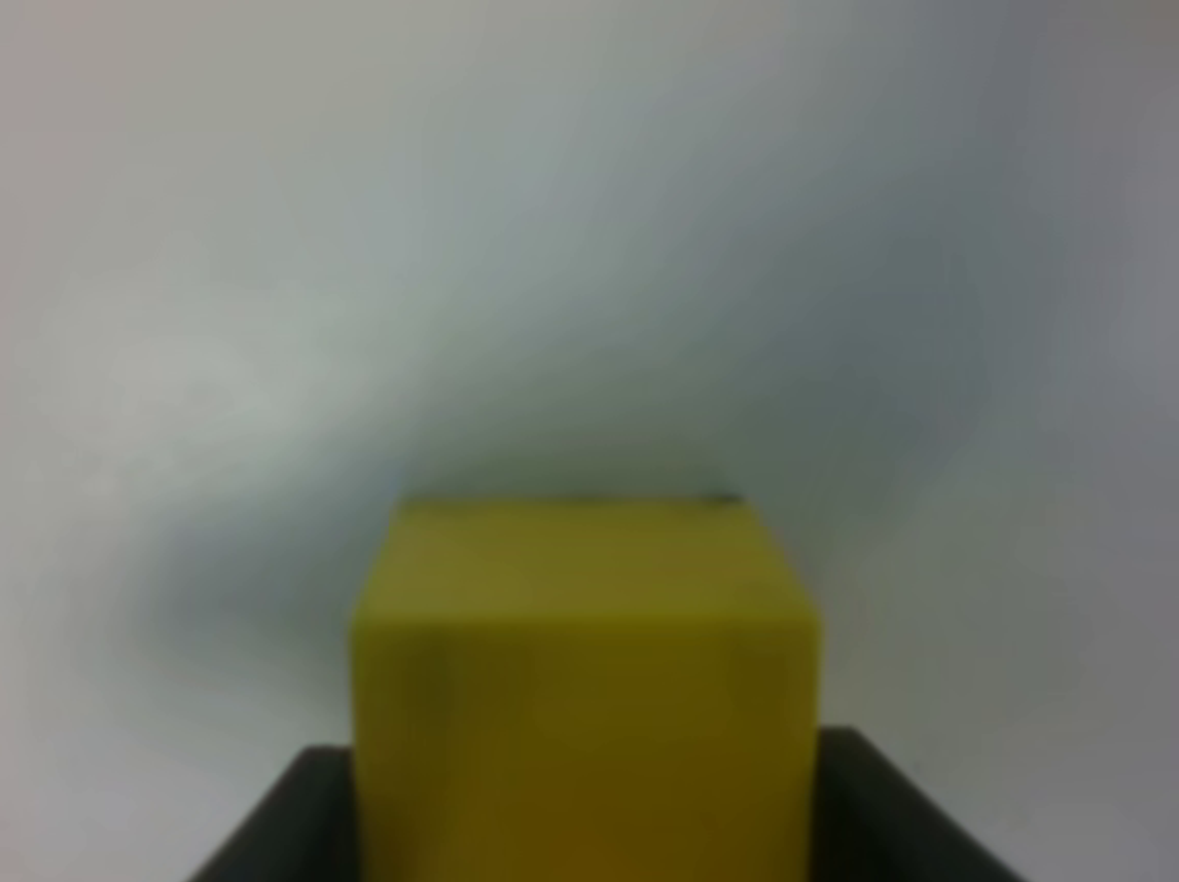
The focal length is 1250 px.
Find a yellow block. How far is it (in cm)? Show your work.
Pixel: (587, 677)
Edges: (354, 744), (813, 744)
Size in the image = 813 - 354 = 459 px
Real size ≈ 4.2 cm
Depth = focal length × real size / size in the image = 1250 × 4.2 / 459 = 11.4 cm
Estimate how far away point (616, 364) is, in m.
0.139
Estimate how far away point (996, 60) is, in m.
0.133
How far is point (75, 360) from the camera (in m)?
0.138
